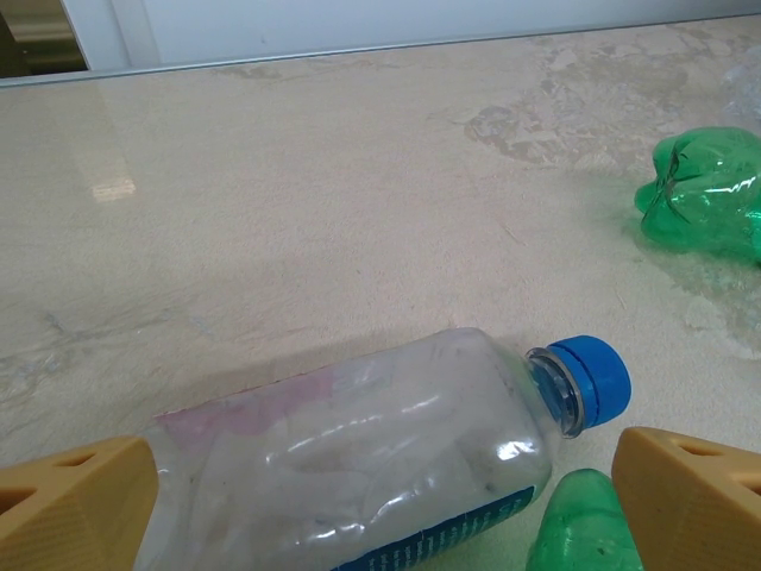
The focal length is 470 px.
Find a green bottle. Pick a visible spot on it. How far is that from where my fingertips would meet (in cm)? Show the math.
Where the fingertips would meet: at (379, 451), depth ≈ 9.4 cm
Green bottle: at (709, 189), depth ≈ 21.8 cm
Forward = object depth - fingertip depth = 21.8 - 9.4 = 12.4 cm
Right of the fingertips ≈ 15.8 cm
Down from the fingertips ≈ -7.8 cm
Total distance = √(forward² + right² + down²) = √(12.4² + 15.8² + (-7.8)²) = 21.5 cm
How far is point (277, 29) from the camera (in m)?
0.467
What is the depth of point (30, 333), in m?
0.196
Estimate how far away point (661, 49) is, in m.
0.444
